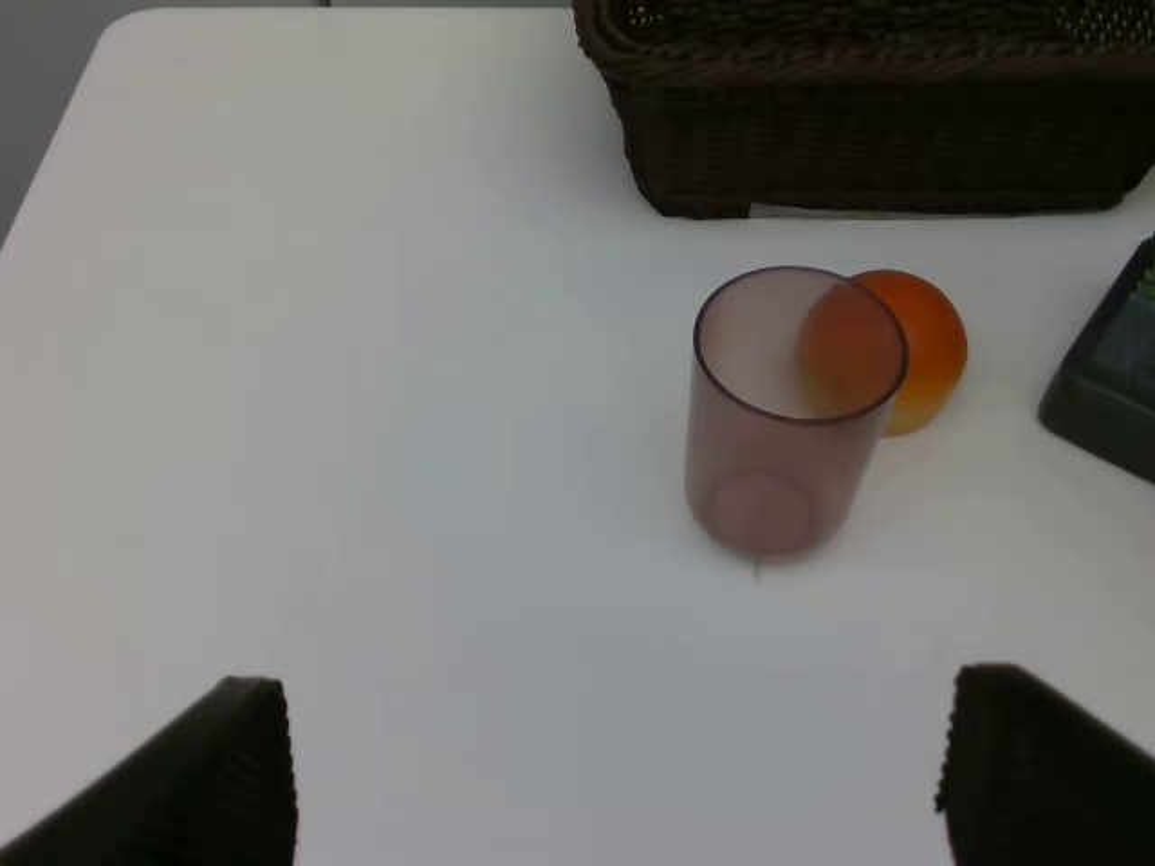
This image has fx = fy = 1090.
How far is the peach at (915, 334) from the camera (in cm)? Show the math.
Real span ≈ 6.0 cm
Edges: (903, 273), (933, 416)
Span in pixels = √((933 - 903)² + (416 - 273)²) = 146 px
Depth = focal length × real span / span in pixels = 1090 × 6.0 / 146 = 44.8 cm
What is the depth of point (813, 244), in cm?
52.6
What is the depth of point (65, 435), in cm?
46.8
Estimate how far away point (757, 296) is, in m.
0.39
